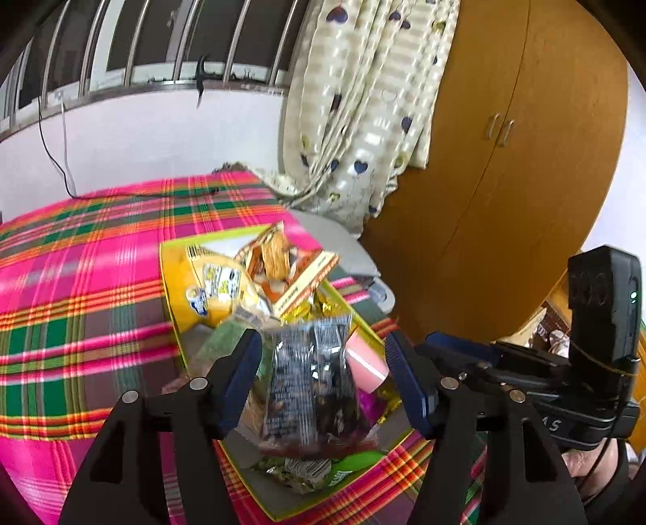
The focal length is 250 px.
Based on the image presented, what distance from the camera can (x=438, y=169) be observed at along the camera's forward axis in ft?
2.51

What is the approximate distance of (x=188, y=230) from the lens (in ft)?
1.06

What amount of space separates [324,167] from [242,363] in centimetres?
72.7

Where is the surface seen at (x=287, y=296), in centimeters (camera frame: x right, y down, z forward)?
(-3.2, 2.4, 23.6)

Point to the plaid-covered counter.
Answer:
(81, 283)

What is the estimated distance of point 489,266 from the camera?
27.06 inches

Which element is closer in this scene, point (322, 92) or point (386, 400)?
point (386, 400)

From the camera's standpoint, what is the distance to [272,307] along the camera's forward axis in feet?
0.78

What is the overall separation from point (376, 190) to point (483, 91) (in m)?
0.57

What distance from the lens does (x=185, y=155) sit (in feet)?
1.85

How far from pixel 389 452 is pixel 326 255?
0.611ft

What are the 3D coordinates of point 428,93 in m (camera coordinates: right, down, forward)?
(0.375, -0.621, 0.642)

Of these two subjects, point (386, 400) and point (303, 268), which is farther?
point (303, 268)

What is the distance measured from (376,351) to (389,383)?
31mm

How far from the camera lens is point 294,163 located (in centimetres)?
69.5

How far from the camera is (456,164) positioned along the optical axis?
70.3 centimetres

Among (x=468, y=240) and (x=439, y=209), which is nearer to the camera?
(x=468, y=240)

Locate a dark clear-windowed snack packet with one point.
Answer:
(311, 388)

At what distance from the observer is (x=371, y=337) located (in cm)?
20.8
